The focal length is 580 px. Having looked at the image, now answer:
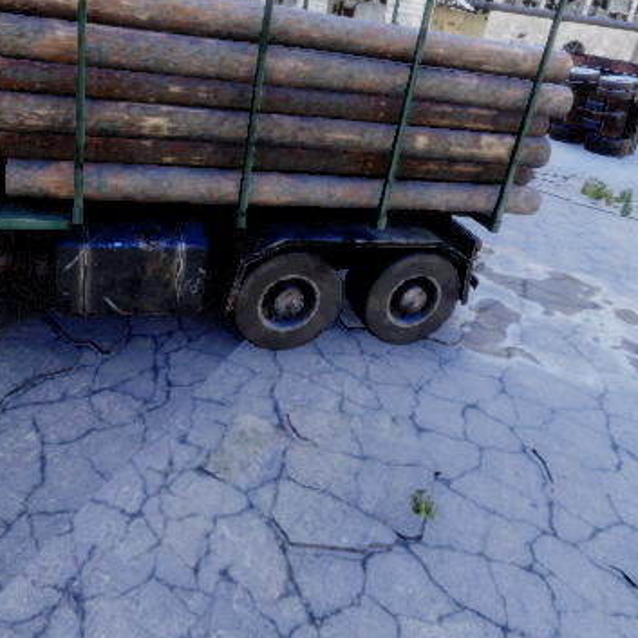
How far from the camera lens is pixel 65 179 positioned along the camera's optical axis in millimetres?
4649

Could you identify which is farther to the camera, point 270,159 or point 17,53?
point 270,159

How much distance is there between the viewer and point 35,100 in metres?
4.28

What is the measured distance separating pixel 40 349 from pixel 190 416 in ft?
5.90

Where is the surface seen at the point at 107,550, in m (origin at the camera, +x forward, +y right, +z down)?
(4.30, -1.51, 1.59)

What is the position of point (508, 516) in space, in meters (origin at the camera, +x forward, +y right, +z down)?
(5.37, 1.57, 1.60)

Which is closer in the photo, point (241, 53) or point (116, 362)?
point (241, 53)

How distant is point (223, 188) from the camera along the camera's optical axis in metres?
5.20

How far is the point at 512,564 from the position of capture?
4.95 m

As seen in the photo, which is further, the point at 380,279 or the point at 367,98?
the point at 380,279

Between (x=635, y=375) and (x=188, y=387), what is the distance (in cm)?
560

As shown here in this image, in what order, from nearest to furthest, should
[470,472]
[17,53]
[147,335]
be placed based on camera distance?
[17,53] → [470,472] → [147,335]

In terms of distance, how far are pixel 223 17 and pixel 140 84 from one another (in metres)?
0.90

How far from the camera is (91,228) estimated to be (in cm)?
529

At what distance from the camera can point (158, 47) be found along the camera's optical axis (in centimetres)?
433

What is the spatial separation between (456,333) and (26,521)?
5149 mm

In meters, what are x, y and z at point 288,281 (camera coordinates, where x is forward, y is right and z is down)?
(6.52, -0.36, -0.46)

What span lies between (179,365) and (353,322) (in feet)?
7.81

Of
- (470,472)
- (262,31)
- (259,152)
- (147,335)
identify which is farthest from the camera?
(147,335)

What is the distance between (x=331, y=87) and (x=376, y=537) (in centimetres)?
378

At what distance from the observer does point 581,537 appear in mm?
5333

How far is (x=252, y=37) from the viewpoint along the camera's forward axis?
4.56 metres

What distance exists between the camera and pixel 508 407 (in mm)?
6697
